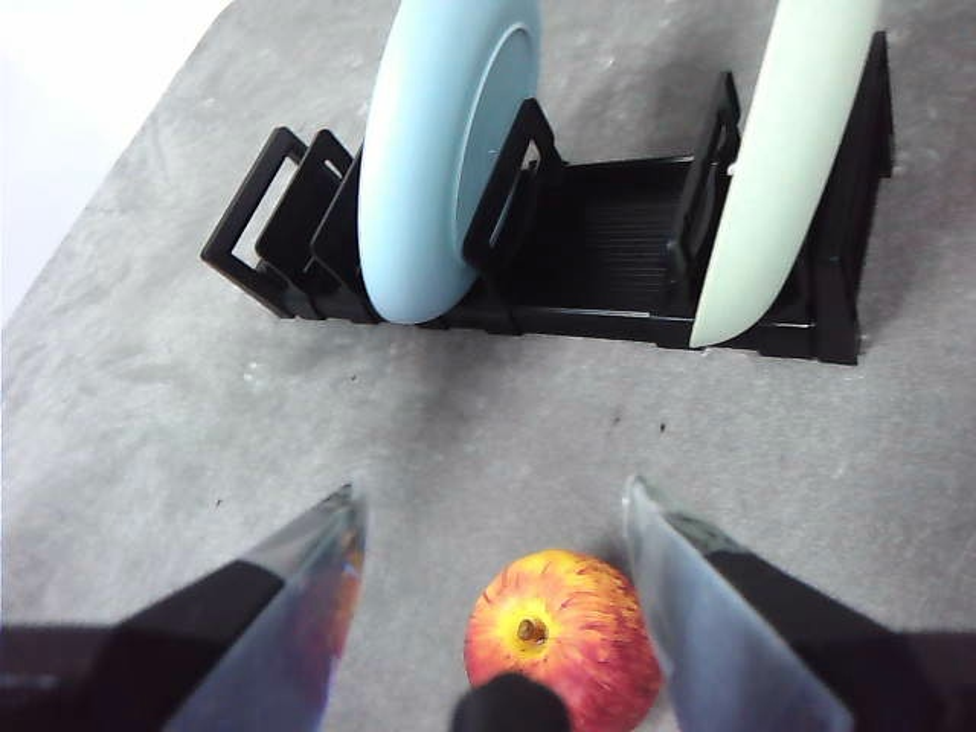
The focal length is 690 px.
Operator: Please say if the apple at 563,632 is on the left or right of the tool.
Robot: right
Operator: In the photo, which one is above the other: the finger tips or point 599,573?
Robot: The finger tips.
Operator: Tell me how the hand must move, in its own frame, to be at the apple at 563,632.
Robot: 0.9in right, 4.2in down and 3.1in forward.
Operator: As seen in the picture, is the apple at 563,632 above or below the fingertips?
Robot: Below.
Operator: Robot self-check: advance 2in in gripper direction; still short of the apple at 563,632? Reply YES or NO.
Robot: YES.
